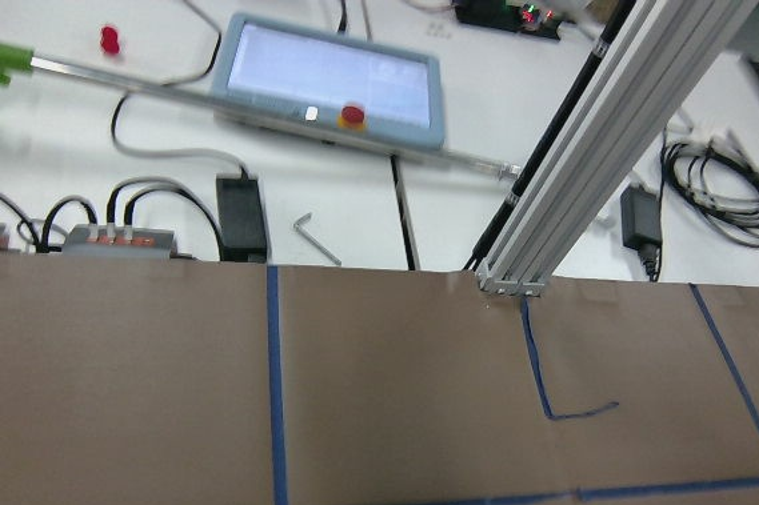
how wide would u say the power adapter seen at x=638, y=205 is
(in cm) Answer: 5.0
